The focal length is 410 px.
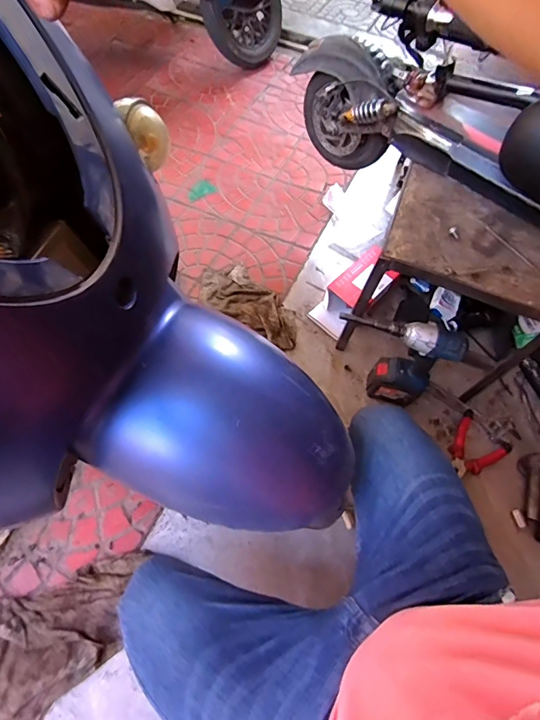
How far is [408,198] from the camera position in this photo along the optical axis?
0.824m

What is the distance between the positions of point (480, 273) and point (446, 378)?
0.412 m

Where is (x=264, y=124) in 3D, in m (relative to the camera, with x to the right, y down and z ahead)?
(-0.020, -0.909, 1.565)

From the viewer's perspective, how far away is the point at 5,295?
25.1cm

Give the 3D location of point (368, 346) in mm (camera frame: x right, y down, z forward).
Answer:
(261, -37, 1079)

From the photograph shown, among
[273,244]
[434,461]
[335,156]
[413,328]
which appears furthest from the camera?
[273,244]

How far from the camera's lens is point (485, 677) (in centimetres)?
26.3

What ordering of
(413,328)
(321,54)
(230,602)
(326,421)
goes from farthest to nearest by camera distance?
(321,54), (413,328), (230,602), (326,421)

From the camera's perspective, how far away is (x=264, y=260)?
3.967ft

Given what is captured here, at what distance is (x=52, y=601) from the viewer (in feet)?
2.501

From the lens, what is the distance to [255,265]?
120.0 centimetres

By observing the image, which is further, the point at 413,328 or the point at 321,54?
the point at 321,54

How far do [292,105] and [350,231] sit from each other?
709 mm

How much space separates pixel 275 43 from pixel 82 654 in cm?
215.5

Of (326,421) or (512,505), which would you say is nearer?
(326,421)

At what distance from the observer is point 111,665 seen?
738mm

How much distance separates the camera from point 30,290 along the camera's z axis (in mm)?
265

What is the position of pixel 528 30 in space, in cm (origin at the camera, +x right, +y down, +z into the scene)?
(10.8, -13.8, 16.9)

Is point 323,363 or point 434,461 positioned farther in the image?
point 323,363

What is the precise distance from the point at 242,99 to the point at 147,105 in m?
1.455

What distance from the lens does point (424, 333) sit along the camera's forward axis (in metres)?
0.786

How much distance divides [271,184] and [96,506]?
1.123m

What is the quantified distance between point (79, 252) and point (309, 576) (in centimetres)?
76.3
